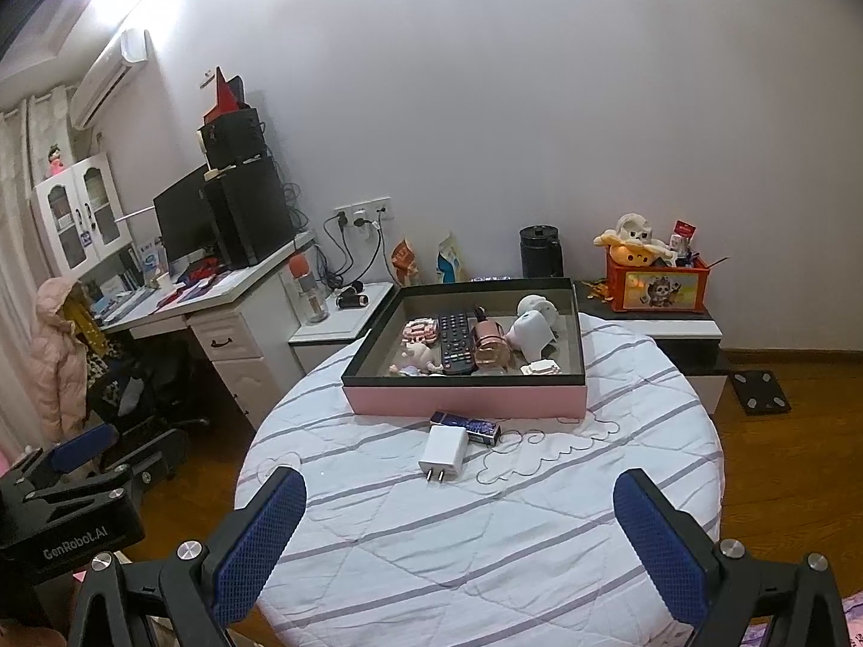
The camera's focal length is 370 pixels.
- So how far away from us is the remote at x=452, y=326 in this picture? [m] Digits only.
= 0.537
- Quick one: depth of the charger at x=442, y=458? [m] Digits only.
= 0.356
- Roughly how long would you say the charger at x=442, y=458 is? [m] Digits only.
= 0.058
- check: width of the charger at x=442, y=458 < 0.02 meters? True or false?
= False
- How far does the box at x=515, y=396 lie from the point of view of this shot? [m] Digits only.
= 0.383
